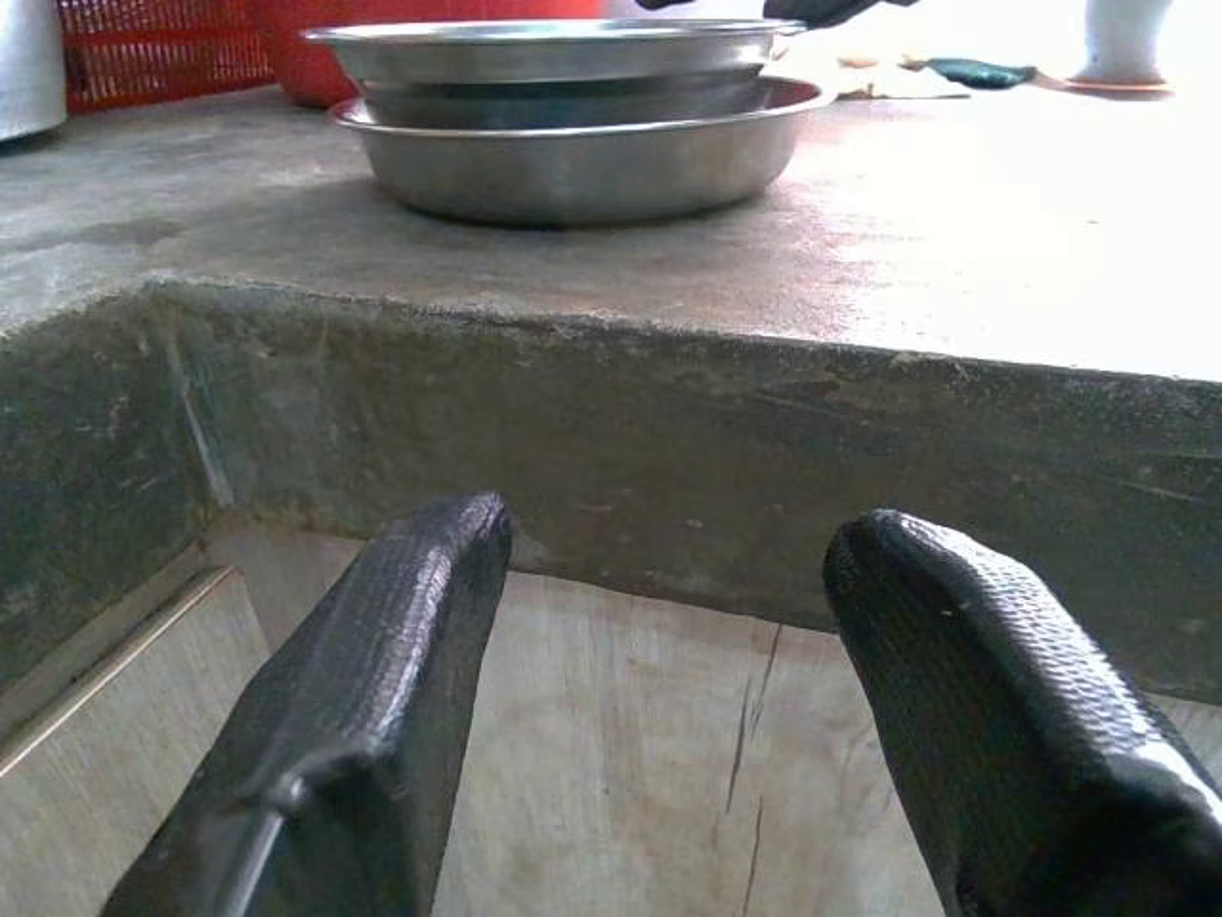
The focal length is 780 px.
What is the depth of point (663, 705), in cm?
26.2
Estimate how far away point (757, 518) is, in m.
0.182
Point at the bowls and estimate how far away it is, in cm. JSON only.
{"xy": [573, 134], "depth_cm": 20.1}
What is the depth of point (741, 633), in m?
0.231
